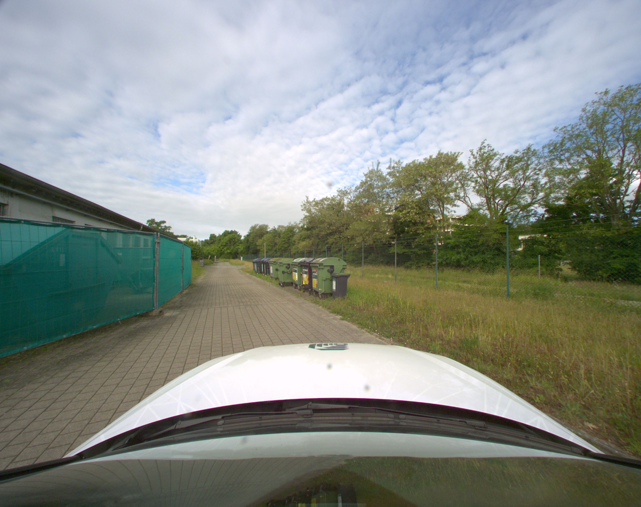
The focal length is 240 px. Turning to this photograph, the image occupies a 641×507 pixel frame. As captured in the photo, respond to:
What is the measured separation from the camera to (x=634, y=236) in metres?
13.9

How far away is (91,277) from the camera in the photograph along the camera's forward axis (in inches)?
168

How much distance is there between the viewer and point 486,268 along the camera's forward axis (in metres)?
20.3

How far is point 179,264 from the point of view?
8.67 metres

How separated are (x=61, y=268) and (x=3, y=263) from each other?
28.4 inches

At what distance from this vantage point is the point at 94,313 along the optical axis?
4.30 meters

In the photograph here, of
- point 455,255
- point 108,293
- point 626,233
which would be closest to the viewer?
point 108,293

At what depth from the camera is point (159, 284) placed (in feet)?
19.7

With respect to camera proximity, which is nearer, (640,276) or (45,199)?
(45,199)

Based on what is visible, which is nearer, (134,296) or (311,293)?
(134,296)

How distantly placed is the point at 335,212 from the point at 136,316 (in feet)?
142

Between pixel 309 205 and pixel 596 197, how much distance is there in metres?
43.7

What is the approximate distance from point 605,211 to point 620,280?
5278mm

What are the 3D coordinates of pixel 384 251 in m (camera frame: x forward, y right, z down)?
(32.71, 8.13, -0.07)

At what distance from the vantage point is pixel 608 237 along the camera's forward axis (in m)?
14.5

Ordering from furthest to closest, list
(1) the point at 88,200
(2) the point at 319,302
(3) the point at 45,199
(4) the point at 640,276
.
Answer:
1. (4) the point at 640,276
2. (1) the point at 88,200
3. (3) the point at 45,199
4. (2) the point at 319,302

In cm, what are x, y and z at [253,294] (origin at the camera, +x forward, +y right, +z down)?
(897, -268, 158)

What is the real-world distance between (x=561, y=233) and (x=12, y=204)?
29.0 m

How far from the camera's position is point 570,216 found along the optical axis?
19400mm

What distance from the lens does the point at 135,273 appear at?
5.21 meters

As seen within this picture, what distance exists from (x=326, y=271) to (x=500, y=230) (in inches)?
667

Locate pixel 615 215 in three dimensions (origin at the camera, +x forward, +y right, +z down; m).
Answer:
(14.46, 17.51, -2.20)

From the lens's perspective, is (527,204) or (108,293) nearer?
(108,293)
